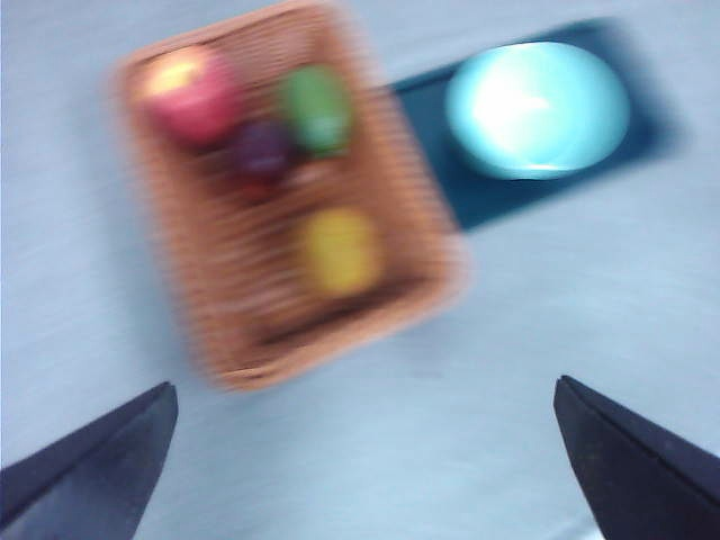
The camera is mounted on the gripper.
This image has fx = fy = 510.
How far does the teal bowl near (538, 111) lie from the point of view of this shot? About 46.8 cm.
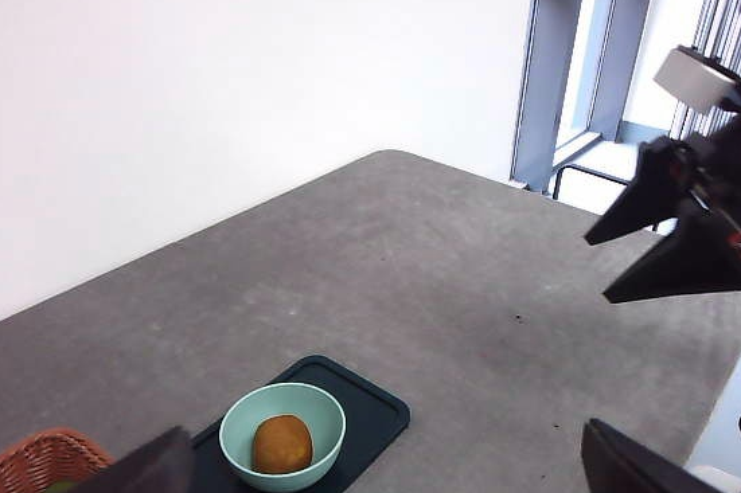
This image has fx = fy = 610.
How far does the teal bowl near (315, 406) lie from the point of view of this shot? About 63.8 cm.
